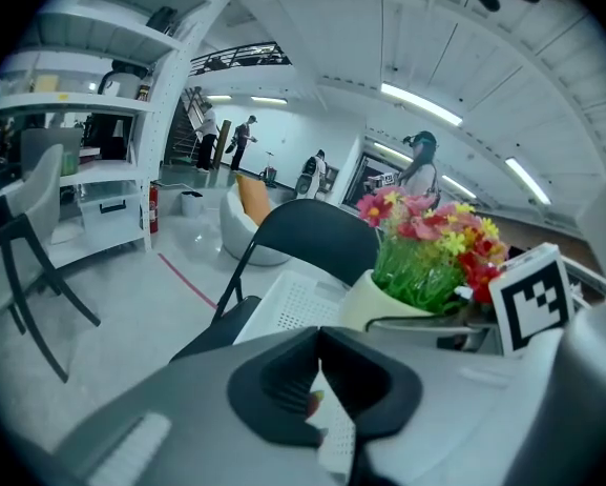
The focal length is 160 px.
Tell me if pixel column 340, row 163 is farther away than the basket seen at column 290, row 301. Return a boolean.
true
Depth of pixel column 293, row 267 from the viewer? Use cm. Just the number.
153.9
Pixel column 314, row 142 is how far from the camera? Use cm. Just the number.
378.2
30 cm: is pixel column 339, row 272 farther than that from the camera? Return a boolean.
true
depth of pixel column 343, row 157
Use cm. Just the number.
364.6
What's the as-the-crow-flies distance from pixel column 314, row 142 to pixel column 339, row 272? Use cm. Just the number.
432.9
